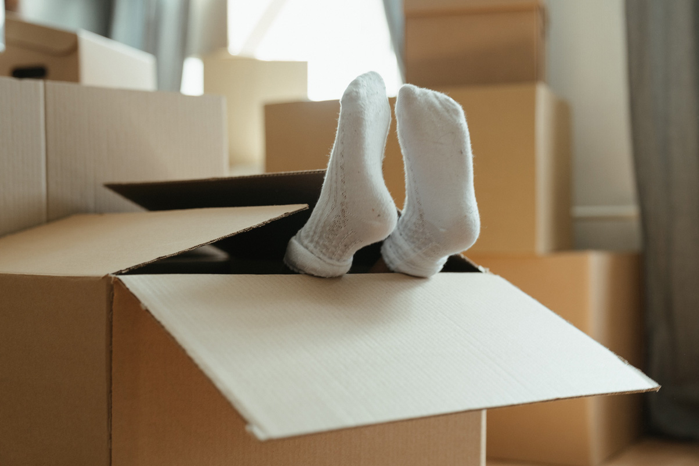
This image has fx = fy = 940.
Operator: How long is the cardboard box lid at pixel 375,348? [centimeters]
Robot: 48.4 cm or so.
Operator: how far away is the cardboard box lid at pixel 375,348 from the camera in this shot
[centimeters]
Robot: 83.0 cm from the camera.
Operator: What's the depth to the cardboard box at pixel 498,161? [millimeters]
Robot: 1545 mm from the camera.
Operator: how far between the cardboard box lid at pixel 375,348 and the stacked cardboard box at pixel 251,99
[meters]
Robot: Roughly 1.524 m.
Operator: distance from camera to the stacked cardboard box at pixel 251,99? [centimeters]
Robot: That's 227.0 cm.
